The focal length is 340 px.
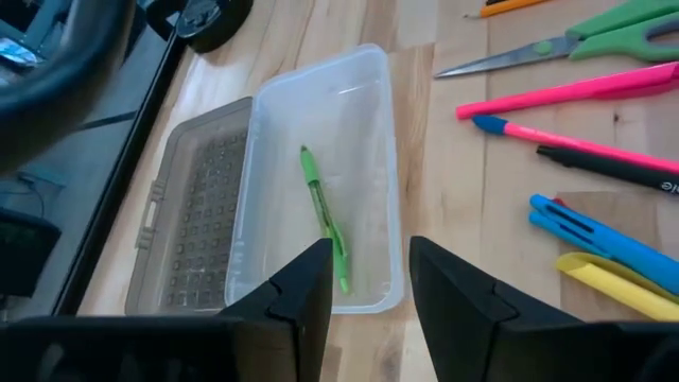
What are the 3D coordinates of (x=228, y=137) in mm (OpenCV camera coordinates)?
(-128, -65, 387)

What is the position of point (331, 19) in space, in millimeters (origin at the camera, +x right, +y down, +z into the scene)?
(-12, -199, 389)

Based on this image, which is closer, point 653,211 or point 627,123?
point 653,211

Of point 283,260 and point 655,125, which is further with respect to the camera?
point 283,260

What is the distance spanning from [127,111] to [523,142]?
285.5cm

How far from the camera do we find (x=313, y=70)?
0.313 meters

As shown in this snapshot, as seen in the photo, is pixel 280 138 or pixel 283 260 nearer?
pixel 283 260

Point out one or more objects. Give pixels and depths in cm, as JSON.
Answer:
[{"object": "pink pencil", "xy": [562, 93], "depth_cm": 22.7}, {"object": "black pen", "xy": [605, 163], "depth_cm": 20.0}]

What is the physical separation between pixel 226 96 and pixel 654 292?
43.3 centimetres

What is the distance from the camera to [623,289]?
17.3 centimetres

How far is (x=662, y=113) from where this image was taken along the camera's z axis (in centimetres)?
20.2

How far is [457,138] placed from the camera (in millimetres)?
258

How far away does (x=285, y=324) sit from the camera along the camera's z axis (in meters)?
0.056

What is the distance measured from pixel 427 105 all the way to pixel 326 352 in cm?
20.6

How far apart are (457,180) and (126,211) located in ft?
1.330

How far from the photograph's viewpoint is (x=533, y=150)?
22.9 cm

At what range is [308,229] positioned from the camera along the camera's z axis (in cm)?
28.7

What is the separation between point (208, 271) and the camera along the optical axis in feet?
1.054
